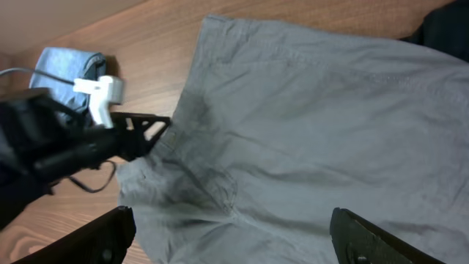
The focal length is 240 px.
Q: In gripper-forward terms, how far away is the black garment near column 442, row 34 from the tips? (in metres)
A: roughly 0.25 m
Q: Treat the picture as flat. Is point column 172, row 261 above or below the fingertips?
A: below
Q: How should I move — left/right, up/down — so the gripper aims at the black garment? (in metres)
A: right: 0.26 m and up: 0.06 m
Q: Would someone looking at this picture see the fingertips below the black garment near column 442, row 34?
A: yes
